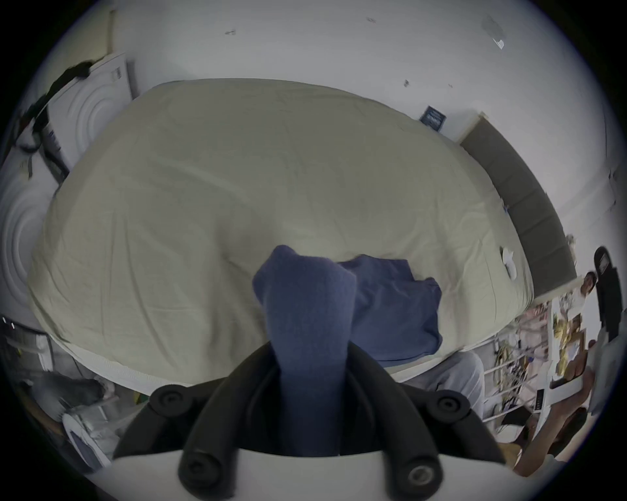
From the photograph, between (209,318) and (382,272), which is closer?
(209,318)

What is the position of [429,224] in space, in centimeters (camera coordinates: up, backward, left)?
(6.5, -38.8, -27.7)

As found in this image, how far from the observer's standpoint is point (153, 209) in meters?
0.241

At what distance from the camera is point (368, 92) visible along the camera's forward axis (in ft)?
2.496

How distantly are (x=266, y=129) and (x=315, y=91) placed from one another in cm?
45.5

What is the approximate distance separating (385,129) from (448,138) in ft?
2.857

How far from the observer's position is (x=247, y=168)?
1.051 ft

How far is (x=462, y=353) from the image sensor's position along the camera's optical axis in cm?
29.1

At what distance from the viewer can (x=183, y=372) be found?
0.547 feet

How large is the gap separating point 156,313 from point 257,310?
0.150 meters

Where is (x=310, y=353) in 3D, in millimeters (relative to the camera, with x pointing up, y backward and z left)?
(-47, -77, 2)

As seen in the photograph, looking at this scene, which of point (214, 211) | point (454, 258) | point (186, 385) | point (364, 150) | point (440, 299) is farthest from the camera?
point (364, 150)

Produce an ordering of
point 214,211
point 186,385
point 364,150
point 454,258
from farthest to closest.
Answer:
point 364,150, point 454,258, point 214,211, point 186,385

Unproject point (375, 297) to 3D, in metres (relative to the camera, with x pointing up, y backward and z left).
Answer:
(-0.070, -0.264, -0.092)

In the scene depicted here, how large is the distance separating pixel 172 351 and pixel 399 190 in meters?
0.538

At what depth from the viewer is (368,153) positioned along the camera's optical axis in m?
0.441

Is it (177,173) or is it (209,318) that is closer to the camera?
(209,318)

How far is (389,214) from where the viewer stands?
0.360m

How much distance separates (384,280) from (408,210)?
0.201 metres

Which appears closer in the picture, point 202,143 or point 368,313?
point 368,313

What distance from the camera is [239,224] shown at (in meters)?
0.270

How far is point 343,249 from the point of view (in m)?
0.297

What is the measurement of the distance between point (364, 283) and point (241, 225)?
21.0 cm
